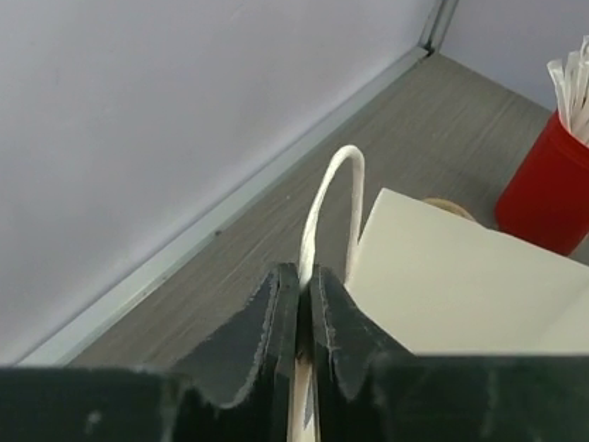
What's the camera depth reading for point 478,40?
A) 528 millimetres
B) 2532 millimetres
C) 890 millimetres
D) 1502 millimetres
=> C)
I want to know how far point 226,175 is from the camera.
A) 617 millimetres
B) 439 millimetres
=> A)
Please estimate how far point 312,123 lies from point 478,40.
A) 360 millimetres
B) 177 millimetres
C) 252 millimetres
=> A)
Point 485,23 to point 168,343, how far?
A) 701 millimetres
B) 429 millimetres
C) 1147 millimetres
D) 1876 millimetres
=> A)
Less than 200 millimetres between the lens and point 85,40?
A) No
B) Yes
=> A)
Need depth of point 168,343 from the camera.
A) 1553 millimetres
B) 1060 millimetres
C) 493 millimetres
D) 723 millimetres
=> C)
In this picture, how far from the camera is point 485,23?
A) 410 millimetres
B) 867 millimetres
=> B)
What's the camera's distance to point 226,341?
A) 92 millimetres
B) 43 millimetres
=> A)
